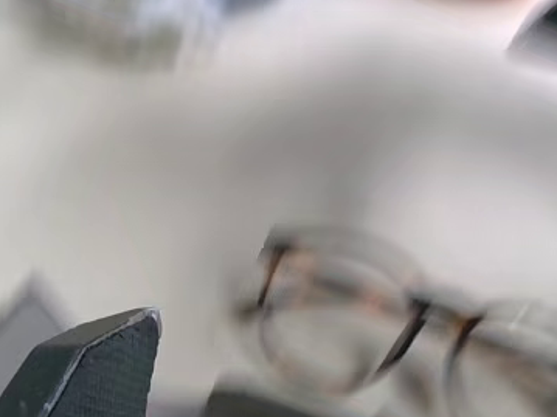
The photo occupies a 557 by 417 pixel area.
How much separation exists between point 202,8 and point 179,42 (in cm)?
2.1

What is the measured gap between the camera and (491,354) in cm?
21.1

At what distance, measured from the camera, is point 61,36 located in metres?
0.297

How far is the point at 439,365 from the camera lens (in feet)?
0.669

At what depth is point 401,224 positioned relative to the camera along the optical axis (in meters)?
0.247

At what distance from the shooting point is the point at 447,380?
0.200 meters

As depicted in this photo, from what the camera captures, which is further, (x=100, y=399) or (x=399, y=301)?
(x=399, y=301)

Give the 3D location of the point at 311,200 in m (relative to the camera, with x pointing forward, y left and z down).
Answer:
(0.247, -0.013, -0.003)

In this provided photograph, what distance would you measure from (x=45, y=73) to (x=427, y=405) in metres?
0.210

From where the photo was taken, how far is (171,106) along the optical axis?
0.276 metres

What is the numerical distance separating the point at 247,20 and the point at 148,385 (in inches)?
10.54

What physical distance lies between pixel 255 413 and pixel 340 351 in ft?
0.125

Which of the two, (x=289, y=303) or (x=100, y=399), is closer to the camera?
(x=100, y=399)

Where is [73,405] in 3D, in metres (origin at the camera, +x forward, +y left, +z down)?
(0.069, 0.023, 0.023)

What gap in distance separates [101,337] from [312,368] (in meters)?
0.123

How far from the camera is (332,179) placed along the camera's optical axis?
10.20 inches

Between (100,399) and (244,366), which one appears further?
(244,366)

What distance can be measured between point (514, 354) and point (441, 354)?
0.029 metres

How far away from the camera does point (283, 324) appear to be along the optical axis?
0.668 ft

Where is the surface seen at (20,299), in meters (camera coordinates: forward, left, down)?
(0.157, 0.065, 0.023)

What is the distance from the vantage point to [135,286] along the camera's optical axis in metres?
0.205
